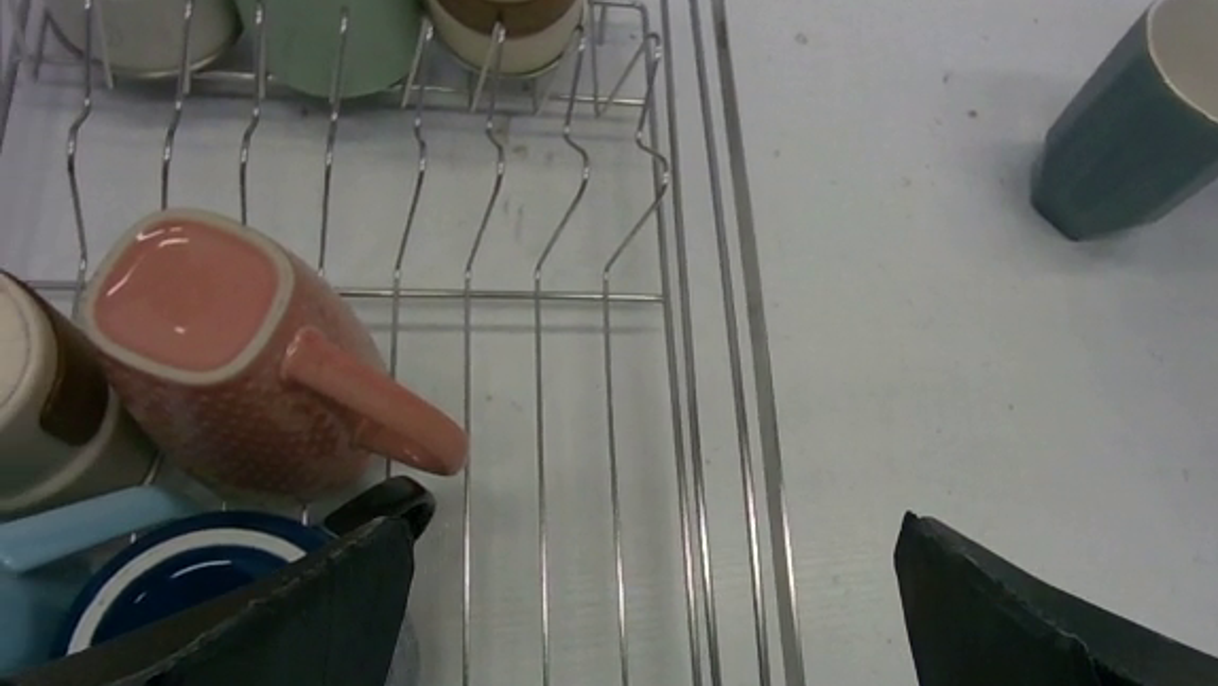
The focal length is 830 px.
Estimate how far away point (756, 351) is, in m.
0.394
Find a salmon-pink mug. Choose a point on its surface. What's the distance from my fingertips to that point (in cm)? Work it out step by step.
Where the fingertips would meet: pixel (646, 577), depth ≈ 14.8 cm
Salmon-pink mug: pixel (234, 353), depth ≈ 22.2 cm
Ahead = object depth - fingertip depth = 22.2 - 14.8 = 7.4 cm
Right of the fingertips ≈ -11.6 cm
Down from the fingertips ≈ -4.8 cm
Distance = sqrt(ahead^2 + right^2 + down^2) = sqrt(7.4^2 + (-11.6)^2 + (-4.8)^2) = 14.6 cm
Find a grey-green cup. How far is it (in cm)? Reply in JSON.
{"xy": [1204, 81], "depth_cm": 39.5}
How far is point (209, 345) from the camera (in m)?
0.221
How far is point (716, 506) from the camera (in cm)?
37.3
